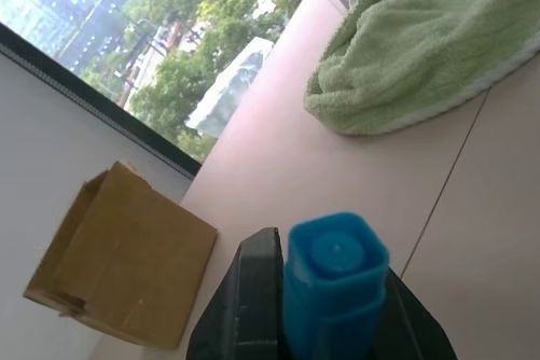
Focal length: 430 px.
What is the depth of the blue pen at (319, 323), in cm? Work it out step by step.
True size ~ 1.3 cm
Edges: (283, 322), (376, 325)
Apparent size = sqrt((376 - 283)**2 + (325 - 322)**2) = 93 px
Depth = focal length * true size / apparent size = 430 * 1.3 / 93 = 6.0 cm
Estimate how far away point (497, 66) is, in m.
0.245
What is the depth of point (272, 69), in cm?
65.2
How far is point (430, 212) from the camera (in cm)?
23.8
